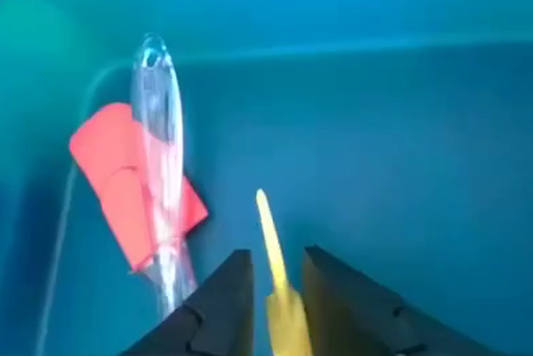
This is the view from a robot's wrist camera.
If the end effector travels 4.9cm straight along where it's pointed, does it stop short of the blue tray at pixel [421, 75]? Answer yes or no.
no
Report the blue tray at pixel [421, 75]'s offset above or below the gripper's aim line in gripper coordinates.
4.3cm up
